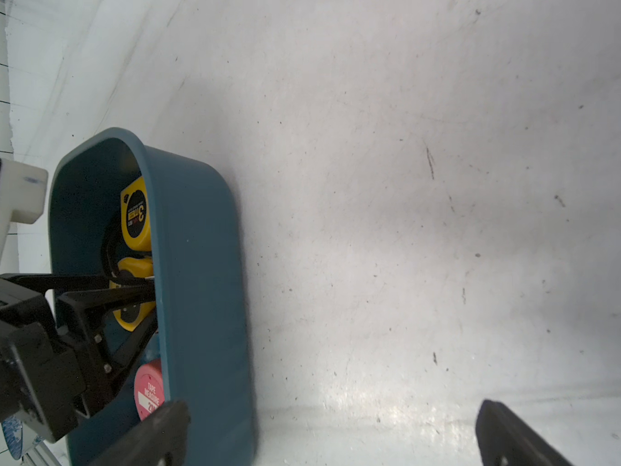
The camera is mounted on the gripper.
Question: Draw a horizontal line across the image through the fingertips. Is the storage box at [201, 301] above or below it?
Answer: Above.

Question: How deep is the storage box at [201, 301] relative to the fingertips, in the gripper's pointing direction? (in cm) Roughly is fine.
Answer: 8 cm.

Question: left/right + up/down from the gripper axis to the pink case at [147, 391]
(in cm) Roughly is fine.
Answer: Left by 15 cm / down by 12 cm.

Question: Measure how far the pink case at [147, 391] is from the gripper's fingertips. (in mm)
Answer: 223 mm.

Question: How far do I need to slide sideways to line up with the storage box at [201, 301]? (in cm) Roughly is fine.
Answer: Left by 7 cm.

